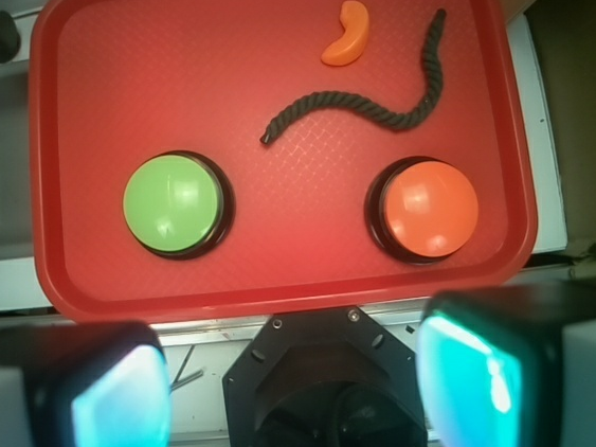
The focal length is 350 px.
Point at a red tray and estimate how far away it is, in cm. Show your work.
Position in the image: (82, 267)
Opposite edges: (31, 154), (519, 111)
Size in the image = sqrt((519 - 31)**2 + (154 - 111)**2) = 490 px
True size ~ 43.4 cm
Distance from the camera = focal length * true size / size in the image = 350 * 43.4 / 490 = 31.0 cm
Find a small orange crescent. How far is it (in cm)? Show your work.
Position in the image: (357, 34)
Opposite edges: (337, 65), (362, 3)
Size in the image = sqrt((362 - 337)**2 + (65 - 3)**2) = 67 px
True size ~ 6.0 cm
Distance from the camera = focal length * true size / size in the image = 350 * 6.0 / 67 = 31.3 cm
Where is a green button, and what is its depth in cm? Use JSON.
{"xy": [174, 203], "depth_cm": 26.8}
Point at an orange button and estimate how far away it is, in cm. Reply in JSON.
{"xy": [429, 207], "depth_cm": 26.2}
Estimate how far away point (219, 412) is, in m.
0.308
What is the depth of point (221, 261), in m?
0.299
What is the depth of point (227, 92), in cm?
30.7
